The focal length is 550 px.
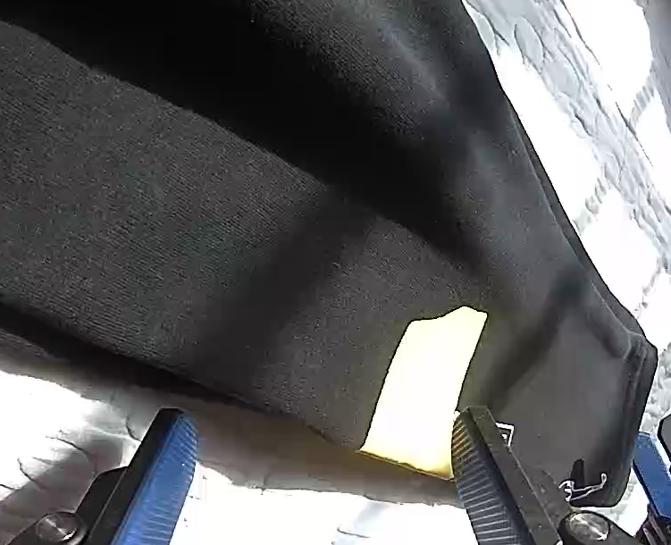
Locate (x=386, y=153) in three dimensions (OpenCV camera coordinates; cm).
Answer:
(1.3, -3.0, 13.4)

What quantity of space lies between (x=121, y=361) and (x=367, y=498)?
0.358ft

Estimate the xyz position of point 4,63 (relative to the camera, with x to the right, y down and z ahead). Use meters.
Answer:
(-0.062, -0.039, 0.084)

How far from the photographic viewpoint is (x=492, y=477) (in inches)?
3.56

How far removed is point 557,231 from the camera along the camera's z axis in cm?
20.7

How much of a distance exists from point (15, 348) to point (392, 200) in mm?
100

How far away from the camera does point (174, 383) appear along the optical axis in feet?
0.433

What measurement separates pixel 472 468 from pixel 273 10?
0.098 m

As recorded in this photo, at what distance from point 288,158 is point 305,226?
0.017 m

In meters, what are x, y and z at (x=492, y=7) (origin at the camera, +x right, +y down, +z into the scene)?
(0.058, -0.097, 0.180)

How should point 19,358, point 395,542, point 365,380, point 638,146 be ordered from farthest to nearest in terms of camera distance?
point 638,146
point 395,542
point 365,380
point 19,358

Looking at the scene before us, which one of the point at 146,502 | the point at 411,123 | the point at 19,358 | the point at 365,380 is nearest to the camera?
the point at 146,502

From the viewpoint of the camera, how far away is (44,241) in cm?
9.5

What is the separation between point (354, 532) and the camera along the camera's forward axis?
0.614ft

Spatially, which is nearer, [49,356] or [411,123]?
[49,356]

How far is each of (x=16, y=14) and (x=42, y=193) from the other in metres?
0.035

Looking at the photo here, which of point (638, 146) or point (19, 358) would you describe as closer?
point (19, 358)

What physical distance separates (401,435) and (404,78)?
107 millimetres

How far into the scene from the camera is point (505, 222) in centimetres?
17.6

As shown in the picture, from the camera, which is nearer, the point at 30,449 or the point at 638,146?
the point at 30,449

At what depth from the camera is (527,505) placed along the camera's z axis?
81 millimetres

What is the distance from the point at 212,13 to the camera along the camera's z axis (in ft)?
0.317

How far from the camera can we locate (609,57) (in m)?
0.246
